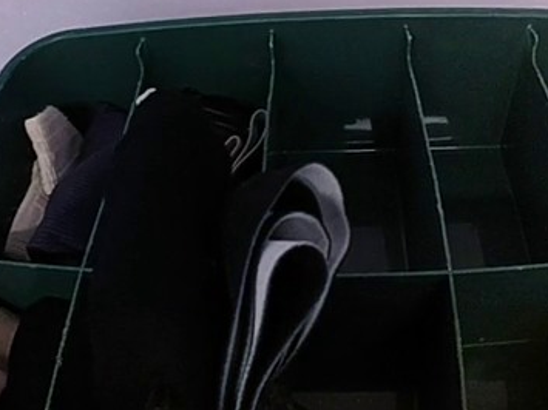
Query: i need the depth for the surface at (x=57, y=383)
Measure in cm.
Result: 14.3 centimetres or so.
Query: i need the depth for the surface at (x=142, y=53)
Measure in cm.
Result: 22.2 centimetres or so.
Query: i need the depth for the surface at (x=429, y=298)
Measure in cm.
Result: 16.7 centimetres or so.
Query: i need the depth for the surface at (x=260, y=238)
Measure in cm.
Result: 9.5 centimetres or so.
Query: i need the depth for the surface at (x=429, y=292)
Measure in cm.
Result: 16.4 centimetres or so.
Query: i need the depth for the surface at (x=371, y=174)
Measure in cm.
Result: 26.6 centimetres or so.
